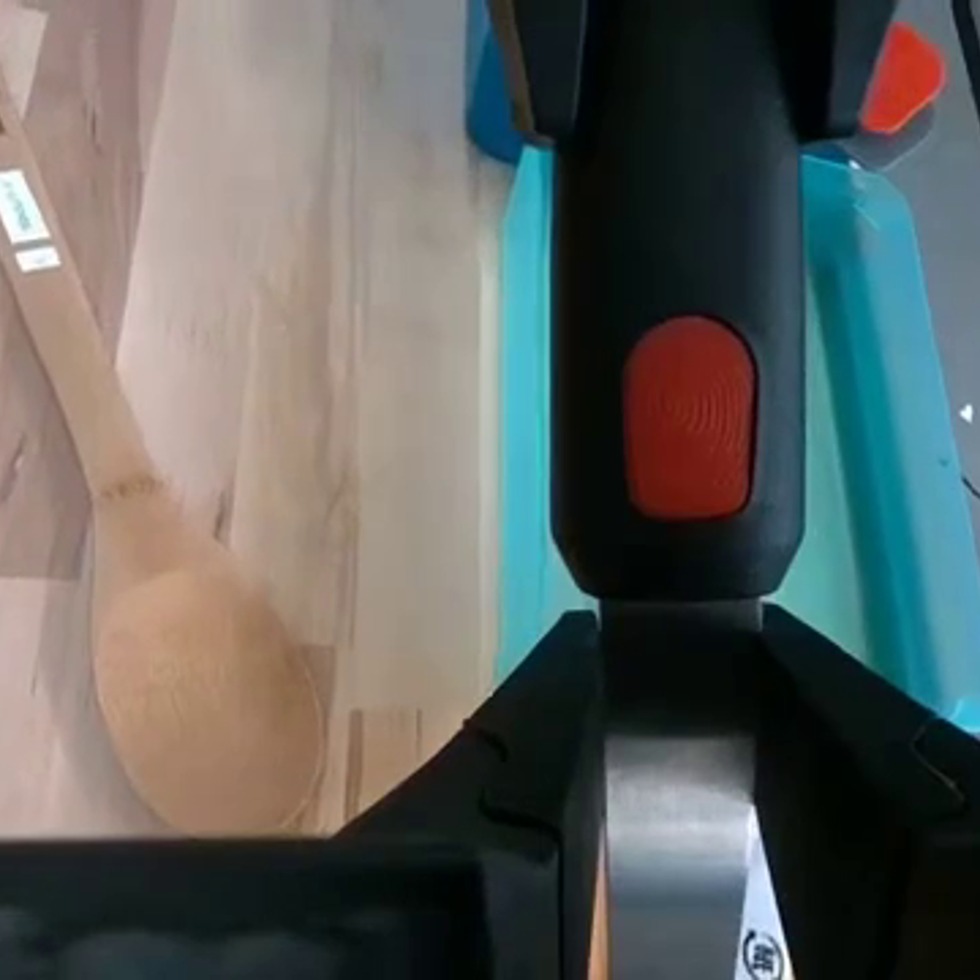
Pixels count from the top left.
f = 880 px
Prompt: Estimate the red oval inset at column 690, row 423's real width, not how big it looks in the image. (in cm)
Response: ~1.3 centimetres

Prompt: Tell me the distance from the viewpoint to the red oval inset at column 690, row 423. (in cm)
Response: ~8.7 centimetres

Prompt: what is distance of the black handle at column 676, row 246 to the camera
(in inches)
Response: ~3.4 inches

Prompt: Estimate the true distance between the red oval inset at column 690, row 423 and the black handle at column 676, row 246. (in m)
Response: ~0.017 metres

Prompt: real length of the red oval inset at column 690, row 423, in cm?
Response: ~2.0 centimetres

